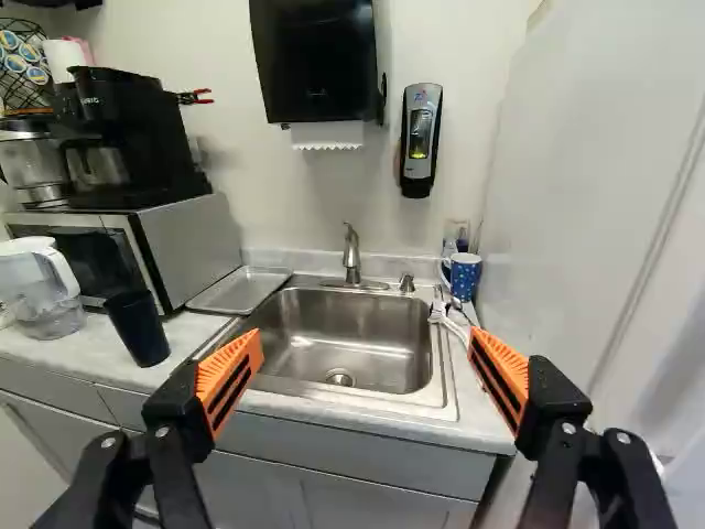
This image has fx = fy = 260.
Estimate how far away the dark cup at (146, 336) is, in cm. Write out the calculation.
Actual span ~ 17.6 cm
Endpoints: (123, 293), (160, 360)
Span in the image = sqrt((160 - 123)**2 + (360 - 293)**2) = 77 px
Distance = focal length * actual span / span in the image = 260 * 17.6 / 77 = 59.4 cm
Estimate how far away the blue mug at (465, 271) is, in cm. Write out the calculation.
Actual span ~ 14.9 cm
Endpoints: (465, 254), (465, 301)
Span in the image = 301 - 254 = 47 px
Distance = focal length * actual span / span in the image = 260 * 14.9 / 47 = 82.4 cm
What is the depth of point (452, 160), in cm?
80.2
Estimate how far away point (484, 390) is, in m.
0.532
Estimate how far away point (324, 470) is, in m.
0.577
